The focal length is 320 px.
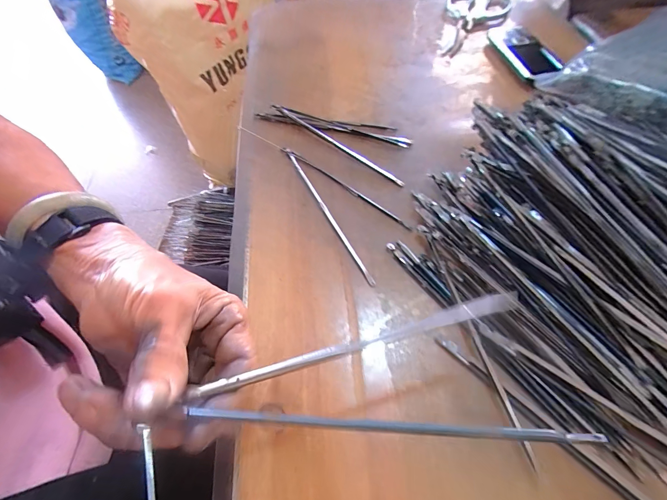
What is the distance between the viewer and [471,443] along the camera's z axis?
0.681 feet

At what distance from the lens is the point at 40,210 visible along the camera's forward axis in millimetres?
210

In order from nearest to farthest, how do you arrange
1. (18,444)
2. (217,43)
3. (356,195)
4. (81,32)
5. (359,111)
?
(18,444) → (356,195) → (359,111) → (217,43) → (81,32)

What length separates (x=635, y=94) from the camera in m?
0.324

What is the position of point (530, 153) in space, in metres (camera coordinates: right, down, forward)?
(0.155, -0.077, 0.256)

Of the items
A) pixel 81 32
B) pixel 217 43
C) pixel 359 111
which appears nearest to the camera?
pixel 359 111

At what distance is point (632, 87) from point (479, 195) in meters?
0.205

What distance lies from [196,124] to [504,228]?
82.2 centimetres

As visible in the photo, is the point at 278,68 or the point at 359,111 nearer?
the point at 359,111

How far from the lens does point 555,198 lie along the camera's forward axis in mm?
250

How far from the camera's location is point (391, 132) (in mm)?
368

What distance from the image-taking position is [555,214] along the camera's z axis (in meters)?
0.252

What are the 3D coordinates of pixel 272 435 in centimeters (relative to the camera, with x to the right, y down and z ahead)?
(-4.1, 12.4, 21.1)

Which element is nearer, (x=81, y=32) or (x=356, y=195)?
(x=356, y=195)

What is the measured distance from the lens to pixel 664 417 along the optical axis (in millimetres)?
206

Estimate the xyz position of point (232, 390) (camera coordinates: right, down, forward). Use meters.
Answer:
(-0.046, 0.064, 0.144)

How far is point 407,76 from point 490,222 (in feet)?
0.859

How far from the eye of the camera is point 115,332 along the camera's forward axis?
0.176m

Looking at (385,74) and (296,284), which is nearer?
(296,284)

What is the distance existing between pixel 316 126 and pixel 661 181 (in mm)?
302

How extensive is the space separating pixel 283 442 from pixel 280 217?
0.616 ft

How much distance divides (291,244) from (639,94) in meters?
0.374

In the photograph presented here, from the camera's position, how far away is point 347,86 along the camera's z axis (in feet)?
1.331
